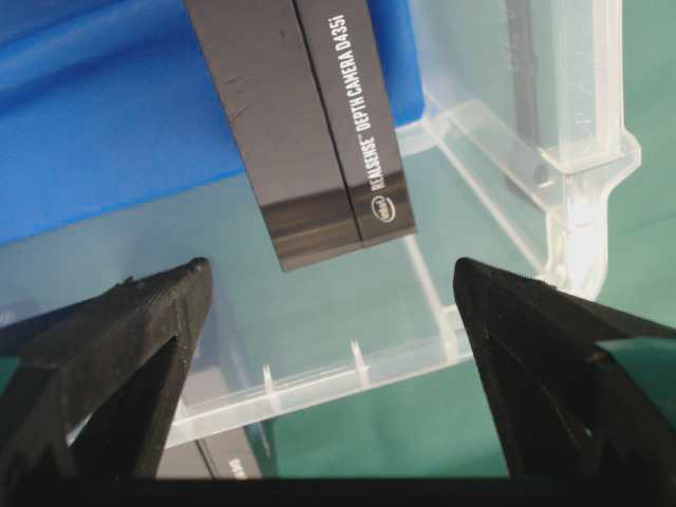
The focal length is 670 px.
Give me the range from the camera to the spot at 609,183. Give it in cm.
19.3 centimetres.

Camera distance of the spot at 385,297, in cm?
23.6 centimetres.

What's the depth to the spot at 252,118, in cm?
21.3 centimetres.

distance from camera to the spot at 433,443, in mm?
486 millimetres.

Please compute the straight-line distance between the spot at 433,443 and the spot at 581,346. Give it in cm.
40.8 centimetres.

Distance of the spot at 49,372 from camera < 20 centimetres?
Yes.

